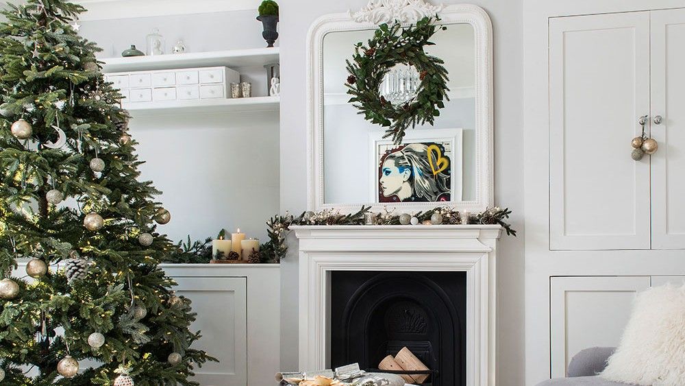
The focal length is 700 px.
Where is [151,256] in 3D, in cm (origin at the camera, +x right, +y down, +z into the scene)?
(-85, 28, 314)

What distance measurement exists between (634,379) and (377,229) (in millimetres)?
1526

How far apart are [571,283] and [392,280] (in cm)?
90

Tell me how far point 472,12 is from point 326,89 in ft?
2.83

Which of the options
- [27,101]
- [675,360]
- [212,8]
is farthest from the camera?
[212,8]

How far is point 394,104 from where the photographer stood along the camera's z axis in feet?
12.1

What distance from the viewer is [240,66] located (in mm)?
4281

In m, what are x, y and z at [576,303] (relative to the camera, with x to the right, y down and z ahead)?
(1.14, 0.54, 3.42)

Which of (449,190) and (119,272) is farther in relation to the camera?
(449,190)

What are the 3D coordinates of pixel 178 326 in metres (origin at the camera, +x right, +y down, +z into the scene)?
(-0.75, 0.61, 3.20)

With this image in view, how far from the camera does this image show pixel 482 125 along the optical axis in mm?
3578

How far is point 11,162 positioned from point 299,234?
1451mm

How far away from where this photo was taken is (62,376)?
308 centimetres

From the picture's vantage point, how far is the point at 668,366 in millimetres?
2299

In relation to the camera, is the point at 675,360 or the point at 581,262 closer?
the point at 675,360

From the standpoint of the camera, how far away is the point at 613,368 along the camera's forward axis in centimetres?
247

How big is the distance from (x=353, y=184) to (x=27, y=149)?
1.60 metres

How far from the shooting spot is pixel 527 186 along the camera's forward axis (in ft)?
11.5

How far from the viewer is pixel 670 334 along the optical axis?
2.34m

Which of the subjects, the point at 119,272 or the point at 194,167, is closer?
the point at 119,272

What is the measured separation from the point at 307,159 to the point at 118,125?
3.47ft

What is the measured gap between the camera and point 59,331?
3.91m

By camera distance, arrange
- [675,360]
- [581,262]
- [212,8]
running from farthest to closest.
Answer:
[212,8] > [581,262] > [675,360]
